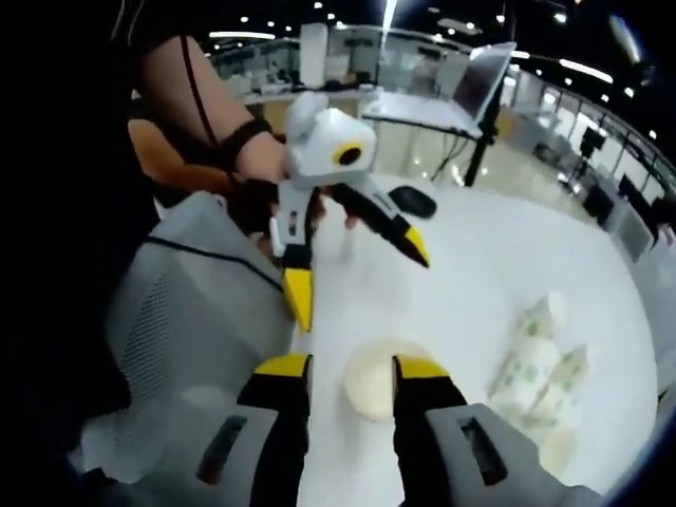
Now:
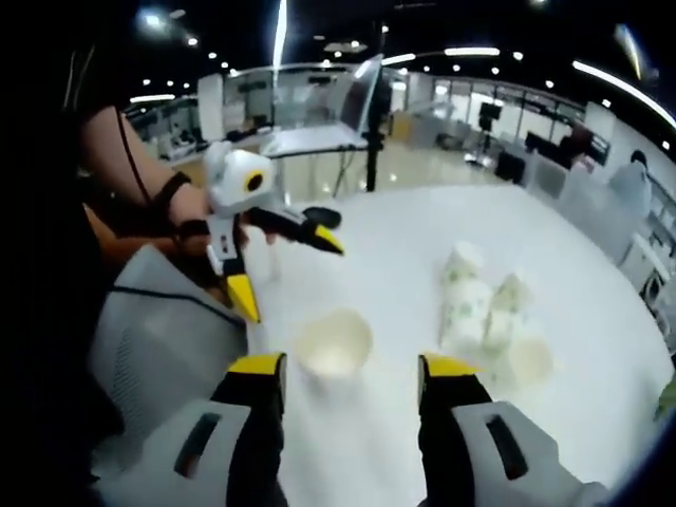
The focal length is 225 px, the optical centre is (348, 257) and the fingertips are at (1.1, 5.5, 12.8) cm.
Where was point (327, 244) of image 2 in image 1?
[414, 251]
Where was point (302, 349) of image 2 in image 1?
[349, 371]
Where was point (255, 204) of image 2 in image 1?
[342, 180]
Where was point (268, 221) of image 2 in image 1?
[354, 202]
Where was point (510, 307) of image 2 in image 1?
[565, 383]
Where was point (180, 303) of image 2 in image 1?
[229, 265]
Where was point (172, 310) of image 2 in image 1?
[219, 270]
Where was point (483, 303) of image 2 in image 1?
[547, 371]
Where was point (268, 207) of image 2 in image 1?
[358, 186]
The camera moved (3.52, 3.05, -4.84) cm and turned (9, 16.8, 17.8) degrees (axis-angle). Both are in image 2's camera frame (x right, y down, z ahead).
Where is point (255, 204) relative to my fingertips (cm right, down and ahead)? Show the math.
In image 1: (342, 180)
Lens distortion: too large to triangulate
Depth: about 21.3 cm
Right of the camera: about -9.6 cm
Down from the camera: about -5.4 cm
Offset = (right, down, depth) - fingertips = (-9.6, -5.4, 21.3) - (1.1, 5.5, 12.8) = (-10.7, -10.9, 8.5) cm
Is that point where the fingertips would close? no
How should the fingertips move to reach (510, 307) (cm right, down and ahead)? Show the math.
In image 1: (565, 383)
Lens distortion: too large to triangulate
Depth: about 25.5 cm
Right of the camera: about 23.2 cm
Down from the camera: about 7.3 cm
Offset = (right, down, depth) - fingertips = (23.2, 7.3, 25.5) - (1.1, 5.5, 12.8) = (22.1, 1.8, 12.7) cm
Is that point where the fingertips would close? no
